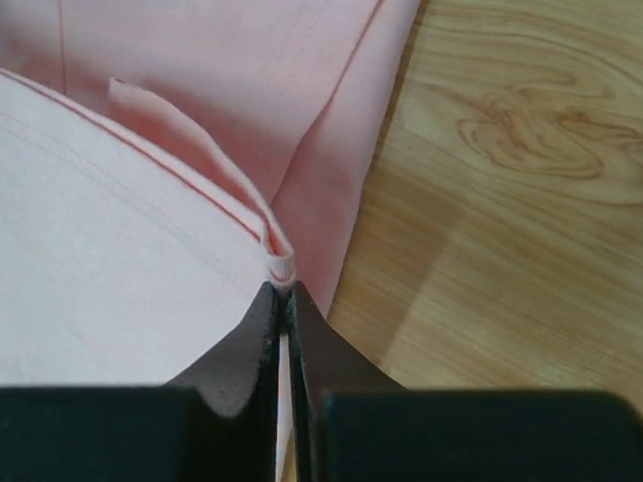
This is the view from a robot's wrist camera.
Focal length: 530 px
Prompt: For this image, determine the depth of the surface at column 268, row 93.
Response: 0.203 metres, roughly.

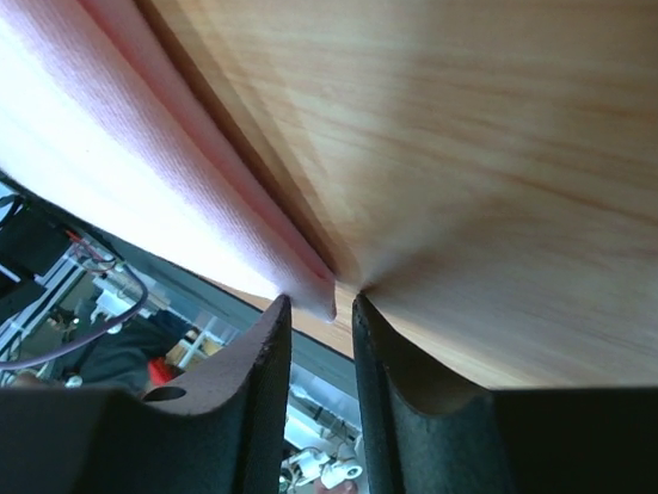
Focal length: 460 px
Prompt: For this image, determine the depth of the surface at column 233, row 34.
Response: 0.066 metres, roughly.

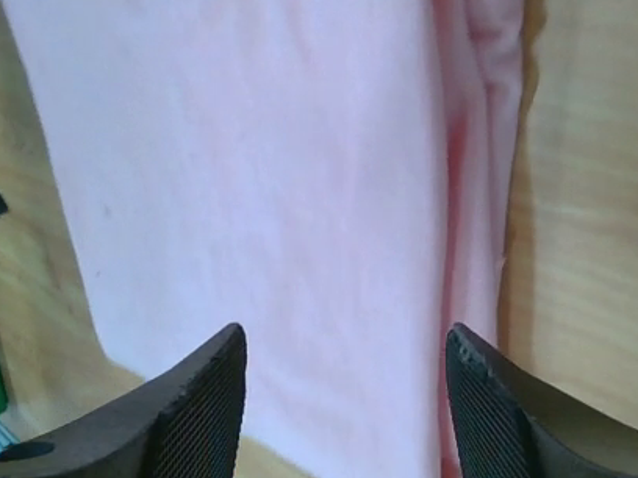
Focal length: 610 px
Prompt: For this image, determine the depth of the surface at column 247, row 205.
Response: 0.231 metres, roughly.

